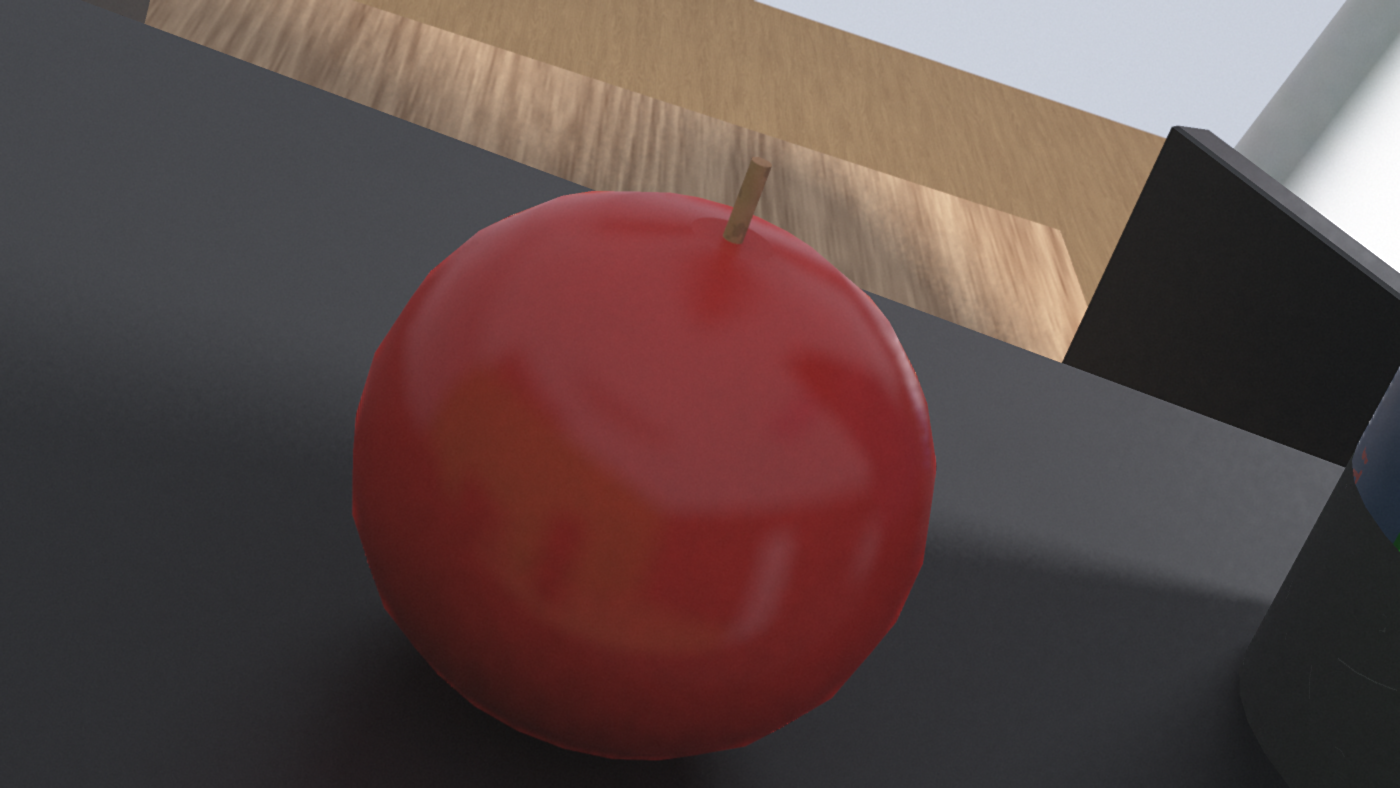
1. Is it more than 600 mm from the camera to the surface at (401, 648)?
no
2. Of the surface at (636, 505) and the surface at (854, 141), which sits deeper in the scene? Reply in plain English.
Of the surface at (636, 505) and the surface at (854, 141), the one farther from the camera is the surface at (854, 141).
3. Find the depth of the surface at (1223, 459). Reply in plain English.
The surface at (1223, 459) appears at a camera distance of 429 mm.
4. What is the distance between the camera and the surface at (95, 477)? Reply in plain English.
Looking through the camera, the surface at (95, 477) is about 297 mm away.
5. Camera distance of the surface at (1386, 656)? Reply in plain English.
In this image, the depth of the surface at (1386, 656) is roughly 317 mm.
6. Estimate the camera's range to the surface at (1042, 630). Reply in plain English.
The camera is separated from the surface at (1042, 630) by 347 mm.
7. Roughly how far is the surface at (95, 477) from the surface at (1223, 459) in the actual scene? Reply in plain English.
The Euclidean distance from the surface at (95, 477) to the surface at (1223, 459) measures 223 mm.
